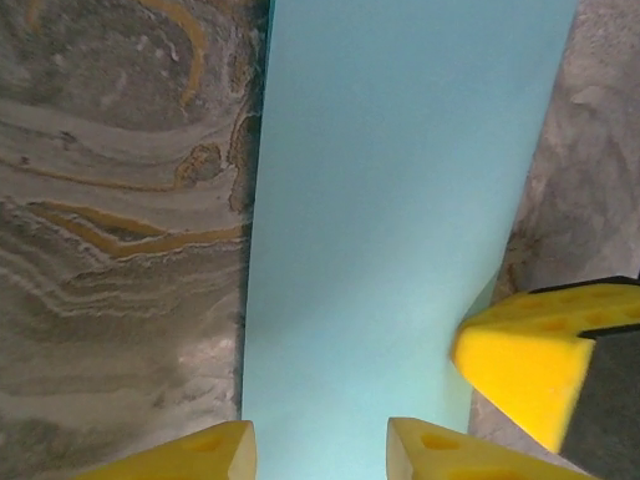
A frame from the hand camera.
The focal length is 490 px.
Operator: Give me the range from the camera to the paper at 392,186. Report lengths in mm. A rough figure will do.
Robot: Around 122 millimeters
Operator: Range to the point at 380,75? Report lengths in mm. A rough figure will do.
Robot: Around 110 millimeters
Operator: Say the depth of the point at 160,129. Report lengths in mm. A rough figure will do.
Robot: Around 82 millimeters
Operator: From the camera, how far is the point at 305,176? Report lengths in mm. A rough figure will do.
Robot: Around 104 millimeters
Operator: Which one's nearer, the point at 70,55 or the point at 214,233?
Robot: The point at 70,55
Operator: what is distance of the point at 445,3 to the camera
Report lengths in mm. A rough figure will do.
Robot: Around 118 millimeters
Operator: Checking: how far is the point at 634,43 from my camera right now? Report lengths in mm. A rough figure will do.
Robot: Around 187 millimeters
